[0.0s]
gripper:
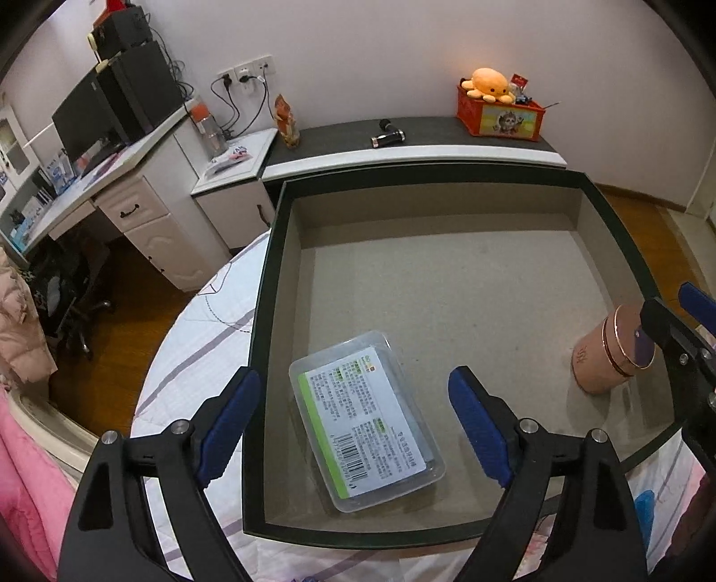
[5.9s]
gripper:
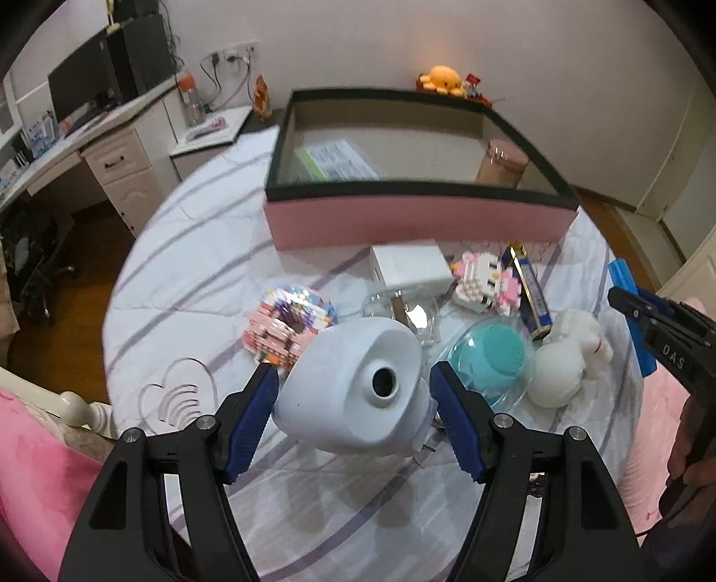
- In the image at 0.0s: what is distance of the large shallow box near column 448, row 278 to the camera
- 19.6cm
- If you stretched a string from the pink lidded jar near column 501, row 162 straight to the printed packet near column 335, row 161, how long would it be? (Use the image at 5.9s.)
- 15.8cm
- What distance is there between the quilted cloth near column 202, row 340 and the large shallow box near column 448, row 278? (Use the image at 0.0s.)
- 20.2cm
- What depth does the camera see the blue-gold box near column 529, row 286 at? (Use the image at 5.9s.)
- 17.7cm
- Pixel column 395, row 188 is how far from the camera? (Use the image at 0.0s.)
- 20.4cm
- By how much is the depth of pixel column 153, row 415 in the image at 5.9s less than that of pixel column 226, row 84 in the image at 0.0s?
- 67.5cm
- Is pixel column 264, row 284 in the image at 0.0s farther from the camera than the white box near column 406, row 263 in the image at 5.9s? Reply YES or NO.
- NO
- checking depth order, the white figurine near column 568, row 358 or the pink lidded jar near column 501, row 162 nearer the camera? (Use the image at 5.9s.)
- The white figurine
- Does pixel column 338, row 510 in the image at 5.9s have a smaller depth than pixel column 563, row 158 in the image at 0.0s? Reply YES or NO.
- YES
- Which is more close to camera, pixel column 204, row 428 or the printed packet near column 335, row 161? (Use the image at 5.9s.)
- Pixel column 204, row 428
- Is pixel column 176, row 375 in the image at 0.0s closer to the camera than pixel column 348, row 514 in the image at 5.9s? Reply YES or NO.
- NO
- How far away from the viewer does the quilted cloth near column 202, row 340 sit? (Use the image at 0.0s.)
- 20.3cm
